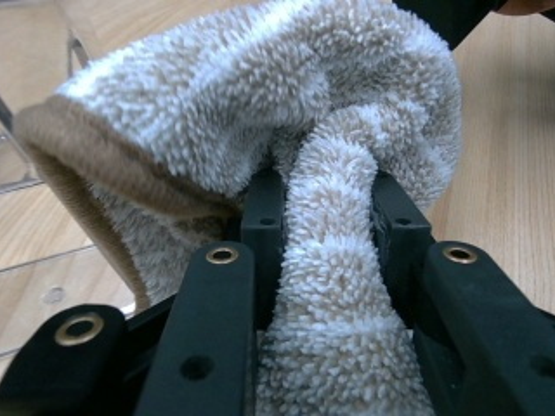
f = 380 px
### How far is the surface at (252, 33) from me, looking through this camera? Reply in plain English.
Somewhere near 0.091 metres.

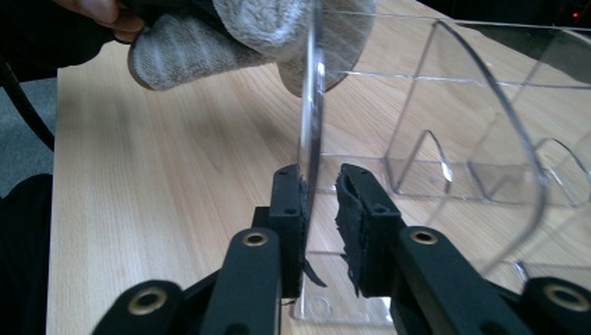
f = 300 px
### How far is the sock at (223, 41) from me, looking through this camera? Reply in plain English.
Somewhere near 0.173 metres.

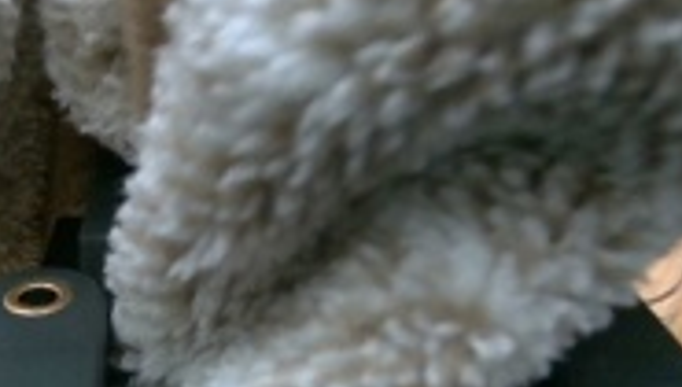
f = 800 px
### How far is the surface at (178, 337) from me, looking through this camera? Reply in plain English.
Somewhere near 0.068 metres.

